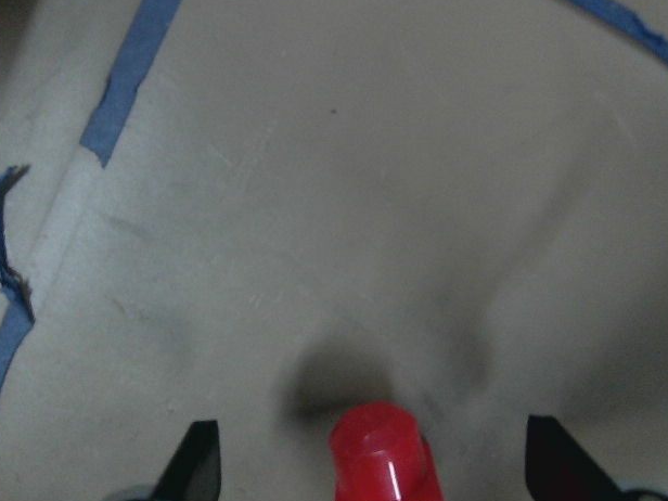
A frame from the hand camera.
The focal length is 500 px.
Q: i need the depth for the red block located at x=379, y=458
Measure in centimeters. A rough figure will do.
A: Maybe 14 cm.
Q: Next, the distance between the red block located at x=379, y=458 and point x=473, y=388. Measure in centimeters. A rough figure will do.
A: Around 4 cm, point to point.
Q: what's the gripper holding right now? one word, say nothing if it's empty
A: Nothing
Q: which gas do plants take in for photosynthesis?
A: Carbon dioxide
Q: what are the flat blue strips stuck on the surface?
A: They look like strips of blue tape.
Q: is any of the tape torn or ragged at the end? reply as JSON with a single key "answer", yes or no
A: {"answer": "yes"}
